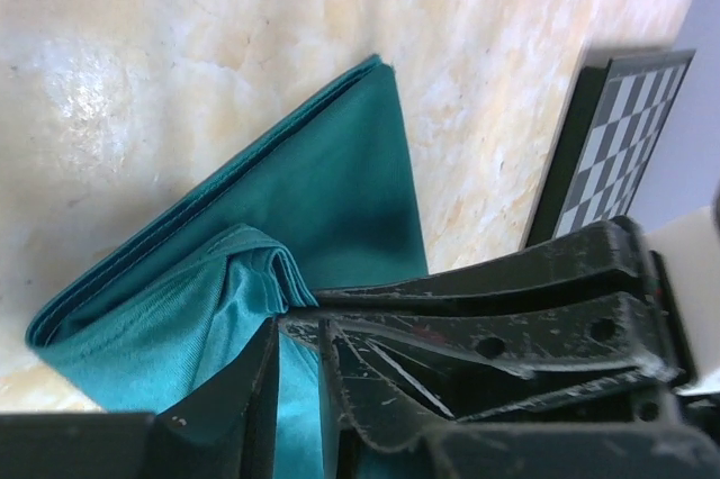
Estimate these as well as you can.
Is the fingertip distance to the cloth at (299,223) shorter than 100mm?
yes

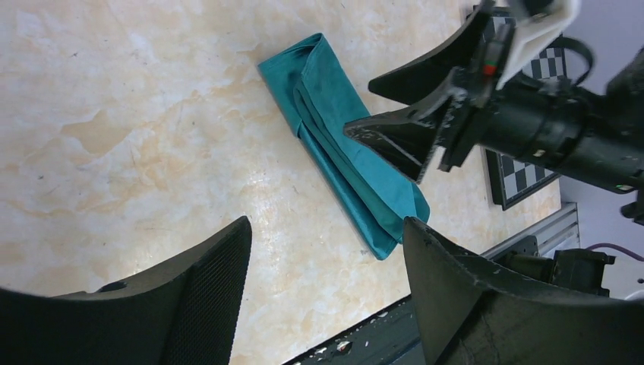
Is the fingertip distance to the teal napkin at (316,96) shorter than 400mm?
yes

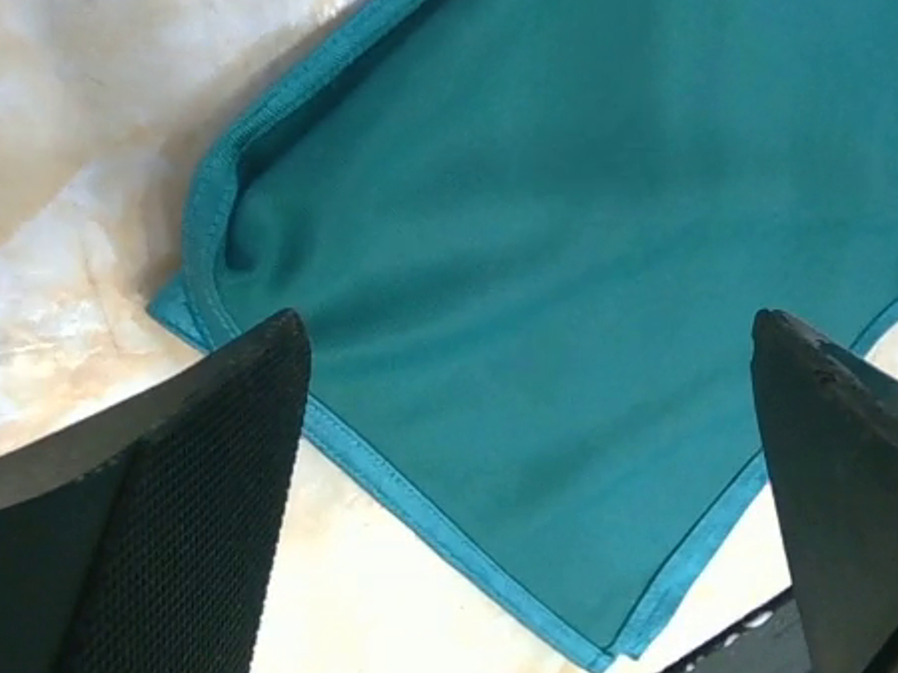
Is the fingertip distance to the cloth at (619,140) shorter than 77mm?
no

